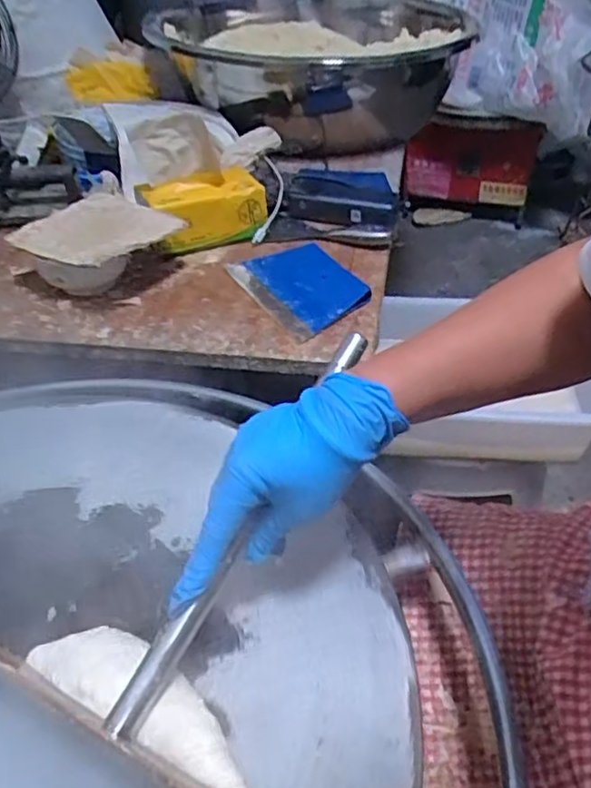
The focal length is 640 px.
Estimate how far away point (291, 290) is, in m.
0.813
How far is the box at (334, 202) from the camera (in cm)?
98.3
